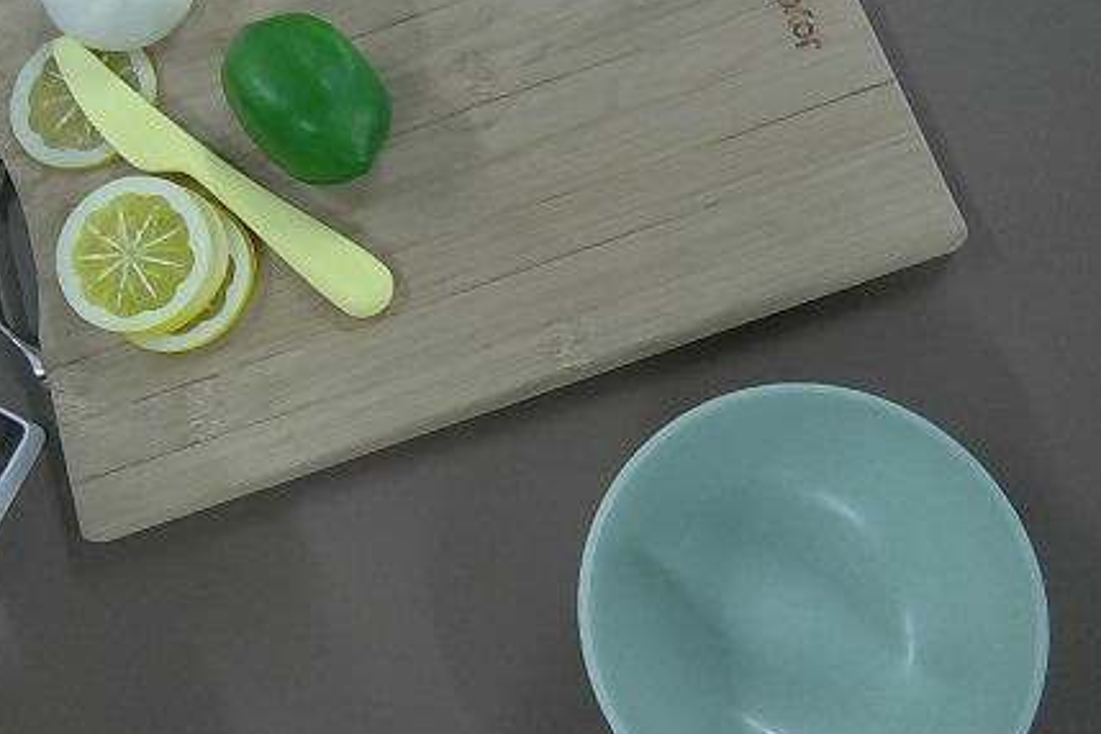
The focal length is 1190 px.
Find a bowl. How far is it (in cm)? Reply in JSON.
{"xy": [814, 630], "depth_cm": 39.9}
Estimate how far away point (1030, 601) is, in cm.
34.3
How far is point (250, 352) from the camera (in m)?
0.431
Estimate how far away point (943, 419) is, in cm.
41.3
